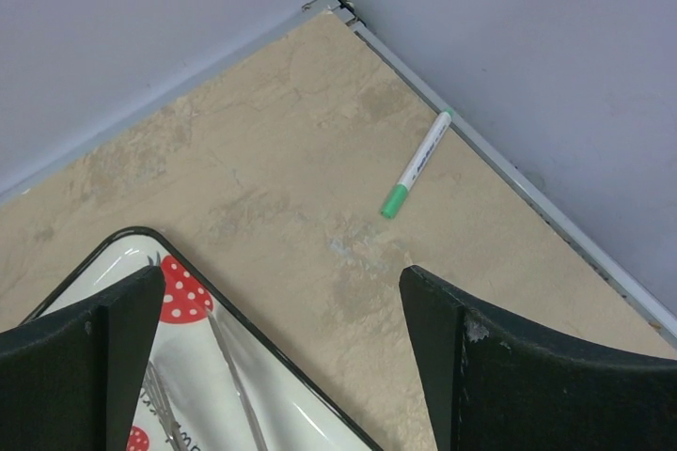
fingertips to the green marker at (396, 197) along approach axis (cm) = 16
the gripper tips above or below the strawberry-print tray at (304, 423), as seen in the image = above
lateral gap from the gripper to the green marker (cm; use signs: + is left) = -10
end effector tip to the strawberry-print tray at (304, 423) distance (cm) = 21
